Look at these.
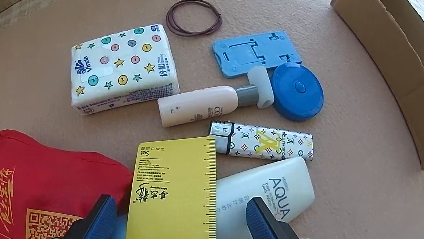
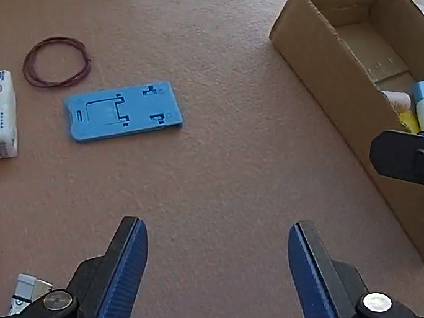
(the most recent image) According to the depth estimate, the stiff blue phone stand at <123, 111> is 0.26 m from the camera.
